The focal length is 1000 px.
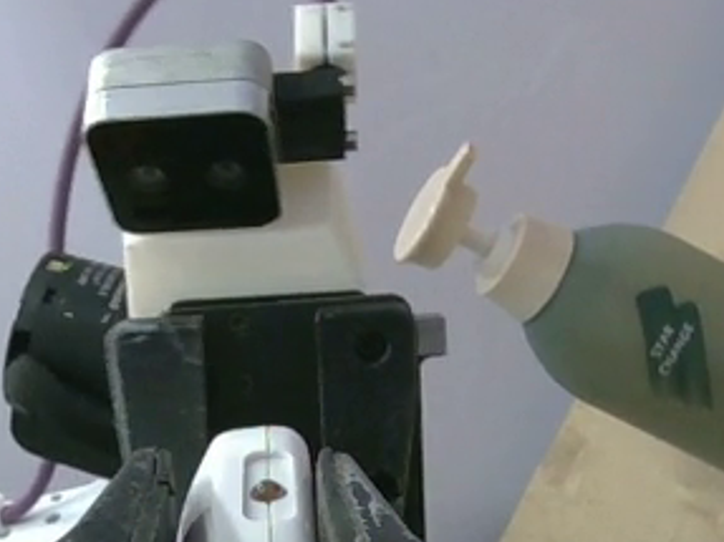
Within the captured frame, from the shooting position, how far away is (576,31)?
740 millimetres

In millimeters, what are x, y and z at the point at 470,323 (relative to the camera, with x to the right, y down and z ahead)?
(77, 40, 735)

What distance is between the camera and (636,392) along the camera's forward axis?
45.5cm

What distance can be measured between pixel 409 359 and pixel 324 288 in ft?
0.12

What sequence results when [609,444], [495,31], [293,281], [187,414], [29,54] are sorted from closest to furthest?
[187,414] → [293,281] → [609,444] → [29,54] → [495,31]

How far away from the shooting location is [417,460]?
225 millimetres

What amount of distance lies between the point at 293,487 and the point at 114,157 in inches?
4.41

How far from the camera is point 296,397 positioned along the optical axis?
22.9cm

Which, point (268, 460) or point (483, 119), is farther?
point (483, 119)

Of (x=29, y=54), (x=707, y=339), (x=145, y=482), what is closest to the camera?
(x=145, y=482)

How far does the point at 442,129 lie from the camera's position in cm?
72.8

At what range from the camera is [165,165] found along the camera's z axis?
222 mm

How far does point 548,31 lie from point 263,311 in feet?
1.84

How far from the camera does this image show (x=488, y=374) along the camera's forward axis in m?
0.74

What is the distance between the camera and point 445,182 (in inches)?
17.24

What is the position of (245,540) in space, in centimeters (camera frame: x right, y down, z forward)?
(-1.5, 3.4, 12.2)

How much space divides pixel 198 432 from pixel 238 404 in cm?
1.5

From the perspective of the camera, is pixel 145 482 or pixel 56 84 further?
pixel 56 84

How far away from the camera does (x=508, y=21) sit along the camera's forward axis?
73.3 centimetres

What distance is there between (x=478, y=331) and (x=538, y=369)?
0.174ft

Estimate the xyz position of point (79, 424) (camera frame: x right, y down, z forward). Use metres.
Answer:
(-0.093, 0.051, 0.318)

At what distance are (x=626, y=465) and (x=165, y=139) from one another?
0.46 metres
